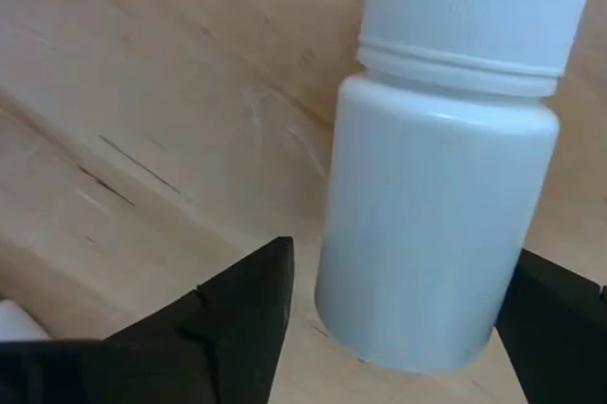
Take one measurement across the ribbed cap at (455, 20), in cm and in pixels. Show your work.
True size ~ 3.2 cm
Endpoints: (365, 7), (573, 38)
Size in pixels = sqrt((573 - 365)**2 + (38 - 7)**2) = 210 px
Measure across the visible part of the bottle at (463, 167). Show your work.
True size ~ 3.6 cm
Endpoints: (334, 140), (541, 184)
Size in pixels = sqrt((541 - 334)**2 + (184 - 140)**2) = 212 px
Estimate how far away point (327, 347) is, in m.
0.12
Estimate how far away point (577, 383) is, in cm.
6.9
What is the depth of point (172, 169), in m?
0.11
